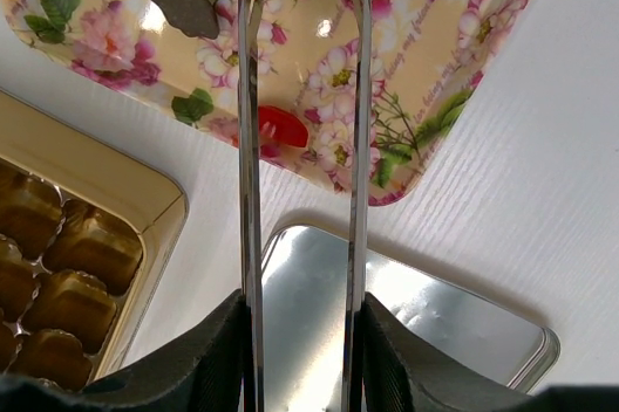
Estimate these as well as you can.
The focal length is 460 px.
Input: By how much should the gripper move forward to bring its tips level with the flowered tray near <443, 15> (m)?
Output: 0.128 meters
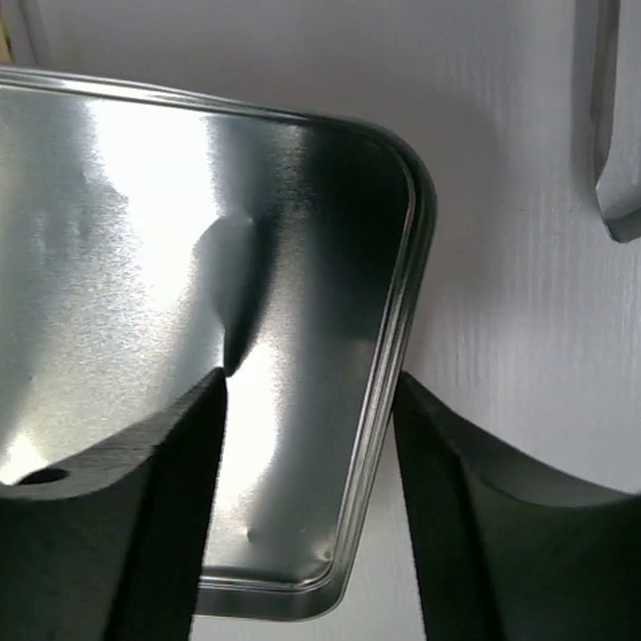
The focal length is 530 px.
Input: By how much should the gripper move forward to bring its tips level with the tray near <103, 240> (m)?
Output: 0.022 meters
